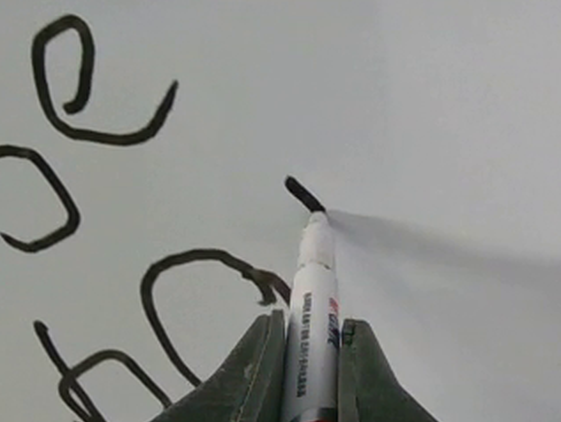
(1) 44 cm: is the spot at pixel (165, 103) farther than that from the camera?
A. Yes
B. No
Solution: B
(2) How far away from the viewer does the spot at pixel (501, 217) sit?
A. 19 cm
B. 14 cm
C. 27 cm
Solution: A
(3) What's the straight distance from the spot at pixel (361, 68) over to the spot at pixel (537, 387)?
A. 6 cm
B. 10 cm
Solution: B
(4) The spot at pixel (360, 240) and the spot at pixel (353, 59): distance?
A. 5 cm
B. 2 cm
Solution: A
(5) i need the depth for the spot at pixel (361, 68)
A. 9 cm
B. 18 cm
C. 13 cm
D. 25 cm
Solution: B
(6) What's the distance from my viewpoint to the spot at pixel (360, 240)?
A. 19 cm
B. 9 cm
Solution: A
